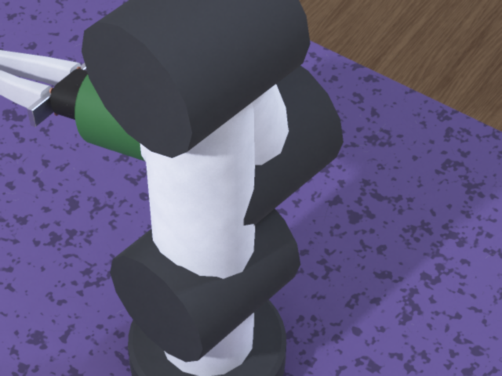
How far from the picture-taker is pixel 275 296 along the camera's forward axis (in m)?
1.22

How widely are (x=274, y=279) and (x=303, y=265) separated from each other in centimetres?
18.0

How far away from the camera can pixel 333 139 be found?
40.94 inches

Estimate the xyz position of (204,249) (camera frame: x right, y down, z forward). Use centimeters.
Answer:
(-3.3, 4.4, 100.2)

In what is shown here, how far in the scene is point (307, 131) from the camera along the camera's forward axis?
1.02 metres

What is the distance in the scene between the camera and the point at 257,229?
41.44 inches

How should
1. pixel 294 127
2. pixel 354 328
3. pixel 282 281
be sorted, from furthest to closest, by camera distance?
pixel 354 328, pixel 282 281, pixel 294 127

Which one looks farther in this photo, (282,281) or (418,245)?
(418,245)

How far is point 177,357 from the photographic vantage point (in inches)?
42.48

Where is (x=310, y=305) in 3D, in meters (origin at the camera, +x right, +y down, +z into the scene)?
(0.051, 0.102, 1.218)

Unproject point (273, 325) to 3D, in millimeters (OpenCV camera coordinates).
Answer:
(19, 114, 1163)

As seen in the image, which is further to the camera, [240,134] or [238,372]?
[238,372]

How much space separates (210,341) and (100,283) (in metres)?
0.22

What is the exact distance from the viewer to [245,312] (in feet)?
3.47

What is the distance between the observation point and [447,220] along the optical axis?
128.0cm

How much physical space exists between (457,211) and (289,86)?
32.7cm

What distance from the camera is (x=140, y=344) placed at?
45.26 inches

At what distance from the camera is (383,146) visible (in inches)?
52.61

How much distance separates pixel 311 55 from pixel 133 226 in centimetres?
27.7

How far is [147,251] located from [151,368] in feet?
0.46

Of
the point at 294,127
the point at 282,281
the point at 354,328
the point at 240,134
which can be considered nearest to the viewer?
the point at 240,134

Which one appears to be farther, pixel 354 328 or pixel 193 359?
pixel 354 328

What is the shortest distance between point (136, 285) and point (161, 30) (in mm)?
274
